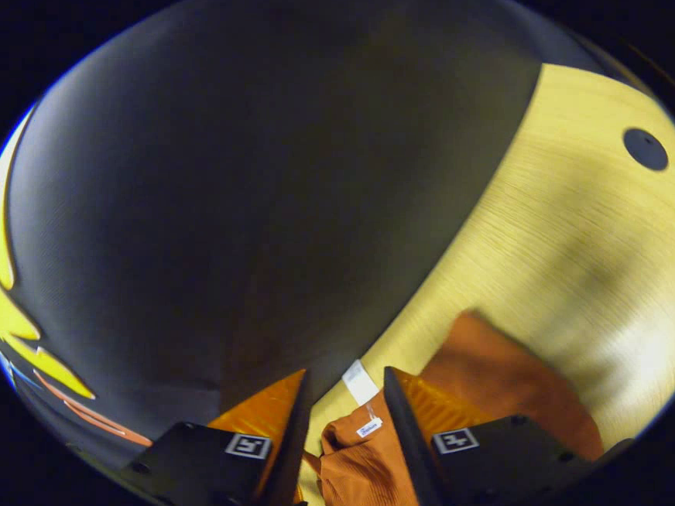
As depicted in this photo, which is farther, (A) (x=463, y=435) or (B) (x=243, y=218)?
(B) (x=243, y=218)

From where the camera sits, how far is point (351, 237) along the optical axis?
0.615 ft

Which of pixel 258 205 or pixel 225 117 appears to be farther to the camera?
pixel 258 205

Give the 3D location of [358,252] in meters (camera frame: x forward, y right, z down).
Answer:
(0.200, 0.017, 0.000)

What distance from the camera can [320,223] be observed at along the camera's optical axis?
16.9 centimetres

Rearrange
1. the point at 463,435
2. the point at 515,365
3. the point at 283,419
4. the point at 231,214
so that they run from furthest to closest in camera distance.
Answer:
the point at 515,365 → the point at 231,214 → the point at 283,419 → the point at 463,435

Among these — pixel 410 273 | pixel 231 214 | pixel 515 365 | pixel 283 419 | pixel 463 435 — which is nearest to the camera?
pixel 463 435

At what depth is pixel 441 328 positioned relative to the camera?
249 mm

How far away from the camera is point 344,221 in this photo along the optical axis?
17.7cm

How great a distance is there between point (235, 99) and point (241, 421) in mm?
172

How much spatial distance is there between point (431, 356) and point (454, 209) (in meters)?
0.19

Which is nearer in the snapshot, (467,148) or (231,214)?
(231,214)

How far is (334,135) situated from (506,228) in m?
0.20

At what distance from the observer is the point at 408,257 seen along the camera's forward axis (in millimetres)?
237

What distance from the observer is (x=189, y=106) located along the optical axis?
8.7cm

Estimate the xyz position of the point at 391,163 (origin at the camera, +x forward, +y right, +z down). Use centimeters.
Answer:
(16.4, 3.8, -7.3)

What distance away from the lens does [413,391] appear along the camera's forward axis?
10.3 cm

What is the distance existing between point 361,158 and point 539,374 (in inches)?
9.55

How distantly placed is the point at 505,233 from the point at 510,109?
0.17 meters

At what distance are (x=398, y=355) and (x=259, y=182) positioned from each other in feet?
0.91

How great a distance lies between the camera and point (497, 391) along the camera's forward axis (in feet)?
0.51

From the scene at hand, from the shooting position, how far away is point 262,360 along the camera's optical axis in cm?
22.4

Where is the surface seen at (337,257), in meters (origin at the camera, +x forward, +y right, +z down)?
(0.193, 0.000, 0.004)
